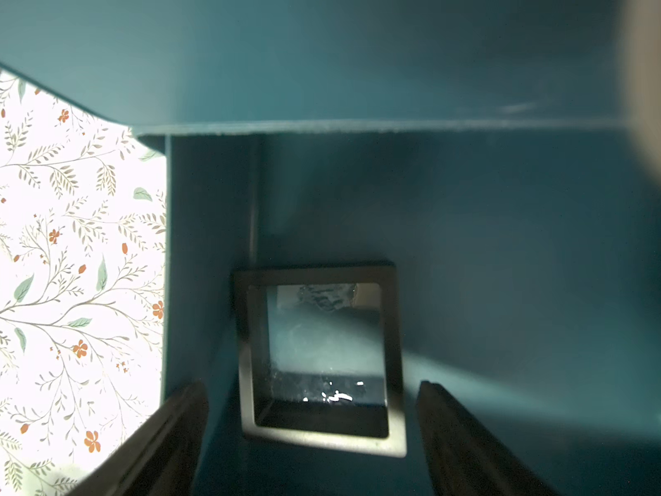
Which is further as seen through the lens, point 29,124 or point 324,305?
point 29,124

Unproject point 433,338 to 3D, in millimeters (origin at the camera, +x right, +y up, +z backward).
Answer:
(45, -37, -125)

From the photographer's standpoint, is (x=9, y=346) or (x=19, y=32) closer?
(x=19, y=32)

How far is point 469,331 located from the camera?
4.87 inches

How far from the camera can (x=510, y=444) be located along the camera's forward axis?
4.83 inches

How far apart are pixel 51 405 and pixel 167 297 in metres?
0.291

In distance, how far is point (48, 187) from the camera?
0.847ft

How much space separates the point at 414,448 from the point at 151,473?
0.360ft

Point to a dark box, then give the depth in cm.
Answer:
(321,352), 13.1 cm

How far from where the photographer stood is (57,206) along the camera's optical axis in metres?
0.255

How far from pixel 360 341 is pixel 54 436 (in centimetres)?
31.7

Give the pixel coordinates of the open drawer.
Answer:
(519,279)

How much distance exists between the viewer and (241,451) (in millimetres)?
138

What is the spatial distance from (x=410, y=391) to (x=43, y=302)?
338mm

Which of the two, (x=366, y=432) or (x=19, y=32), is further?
(x=366, y=432)

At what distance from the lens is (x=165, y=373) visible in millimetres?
83

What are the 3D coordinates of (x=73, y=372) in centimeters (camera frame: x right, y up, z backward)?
(-23.9, -10.7, -24.1)

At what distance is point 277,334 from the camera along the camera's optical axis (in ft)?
0.438

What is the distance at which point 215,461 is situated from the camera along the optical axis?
0.381 feet
